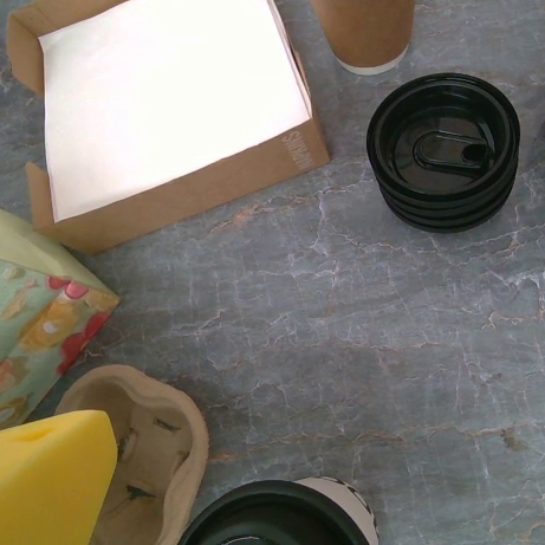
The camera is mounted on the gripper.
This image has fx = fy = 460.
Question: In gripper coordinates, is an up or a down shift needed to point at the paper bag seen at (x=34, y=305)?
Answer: Down.

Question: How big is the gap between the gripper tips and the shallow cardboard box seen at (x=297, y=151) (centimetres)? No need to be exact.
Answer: 26 centimetres.

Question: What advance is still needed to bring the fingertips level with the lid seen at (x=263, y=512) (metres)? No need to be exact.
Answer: 0.05 metres.

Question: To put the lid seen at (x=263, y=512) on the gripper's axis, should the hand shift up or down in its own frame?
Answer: Down.

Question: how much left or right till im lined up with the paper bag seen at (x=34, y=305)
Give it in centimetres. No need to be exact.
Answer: 19 centimetres left.

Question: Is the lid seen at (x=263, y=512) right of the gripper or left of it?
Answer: Left.

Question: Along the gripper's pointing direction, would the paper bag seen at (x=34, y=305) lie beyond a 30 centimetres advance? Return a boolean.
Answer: False

